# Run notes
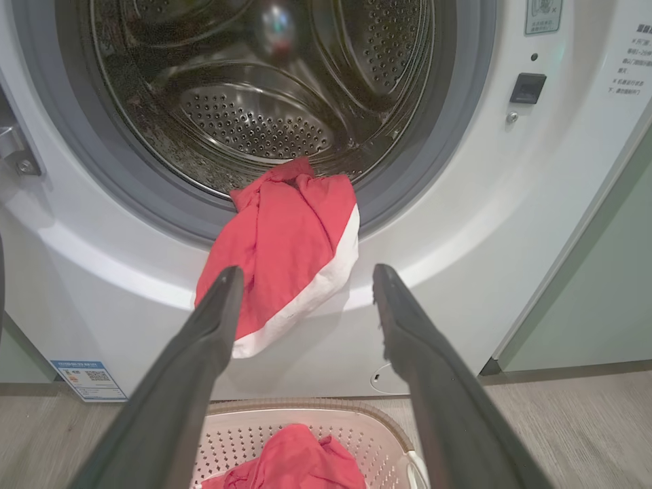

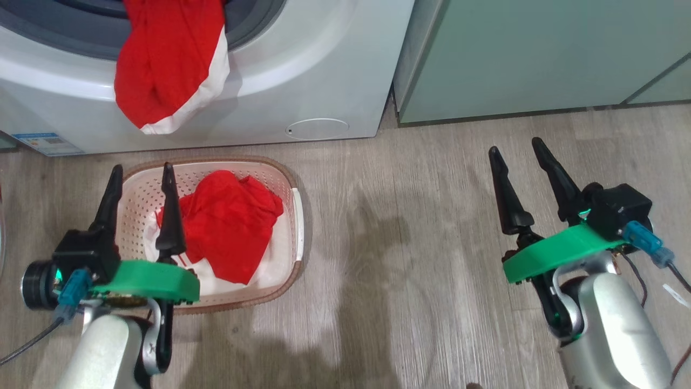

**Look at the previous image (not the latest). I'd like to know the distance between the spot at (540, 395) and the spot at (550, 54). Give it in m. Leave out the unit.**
0.573

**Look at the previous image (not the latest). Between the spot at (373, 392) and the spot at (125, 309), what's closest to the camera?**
spot at (125, 309)

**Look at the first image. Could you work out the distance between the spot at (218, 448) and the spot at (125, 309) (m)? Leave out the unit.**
0.208

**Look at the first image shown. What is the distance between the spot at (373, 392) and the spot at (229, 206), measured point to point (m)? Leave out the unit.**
0.362

